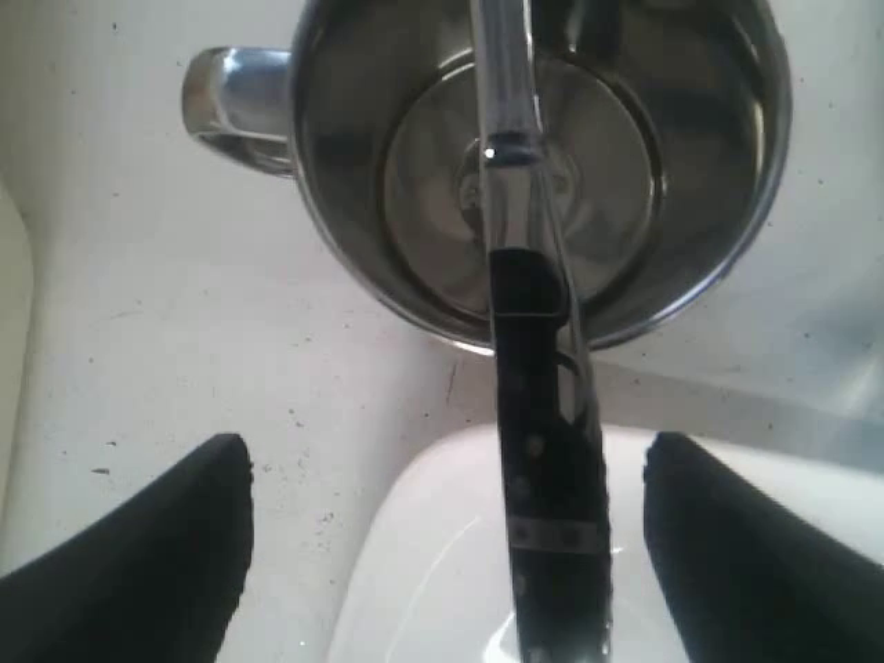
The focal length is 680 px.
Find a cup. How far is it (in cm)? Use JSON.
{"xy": [415, 180], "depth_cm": 18.9}
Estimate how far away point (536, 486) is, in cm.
10.2
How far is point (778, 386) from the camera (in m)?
0.184
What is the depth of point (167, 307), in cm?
19.6
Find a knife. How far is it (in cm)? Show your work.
Position in the image: (542, 416)
Endpoints: (491, 335), (581, 328)
Span in the image = √((581 − 491)² + (335 − 328)²) = 90 px
Real span ≈ 1.4 cm
Depth = focal length × real span / span in the image = 680 × 1.4 / 90 = 10.6 cm
